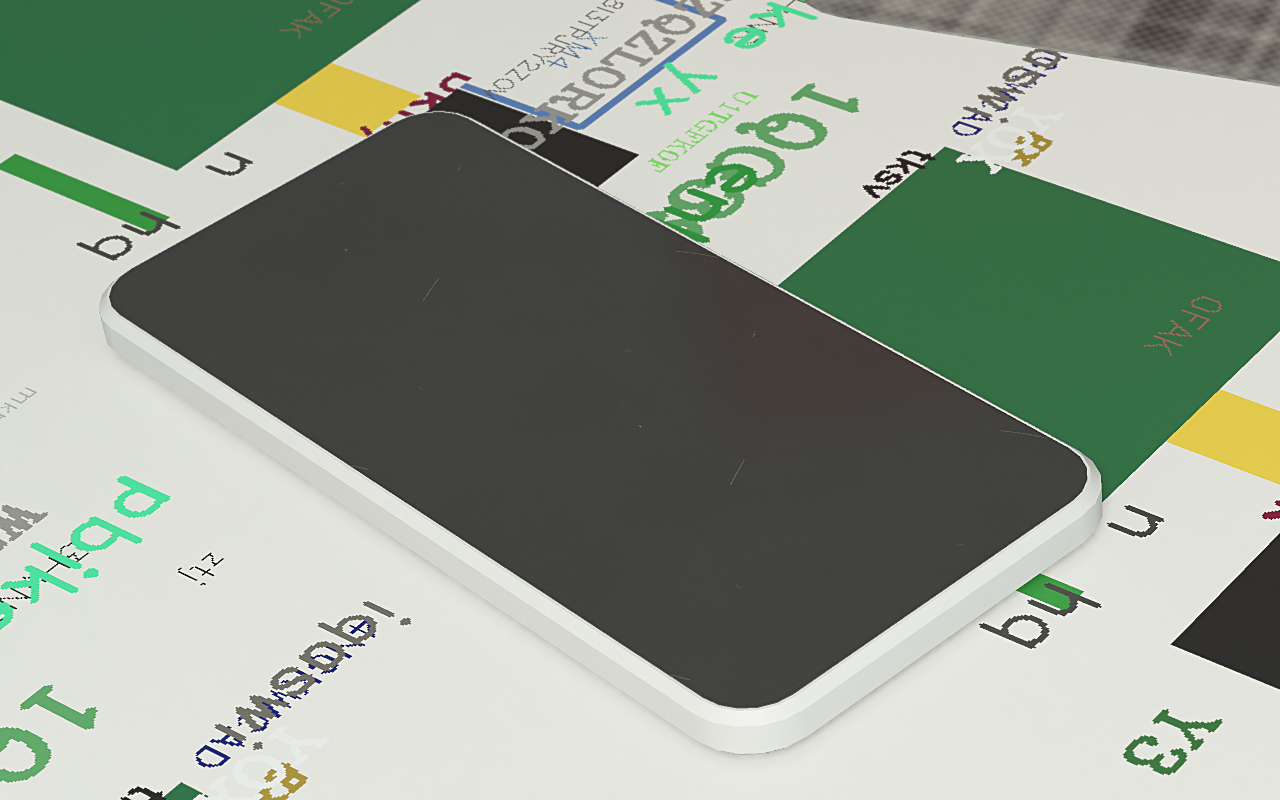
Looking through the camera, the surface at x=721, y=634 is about 54 cm away.
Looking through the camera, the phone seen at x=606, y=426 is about 58 cm away.
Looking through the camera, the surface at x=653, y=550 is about 56 cm away.
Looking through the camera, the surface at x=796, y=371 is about 59 cm away.
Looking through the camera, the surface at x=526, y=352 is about 60 cm away.
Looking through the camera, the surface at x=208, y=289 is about 62 cm away.
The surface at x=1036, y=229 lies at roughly 63 cm from the camera.
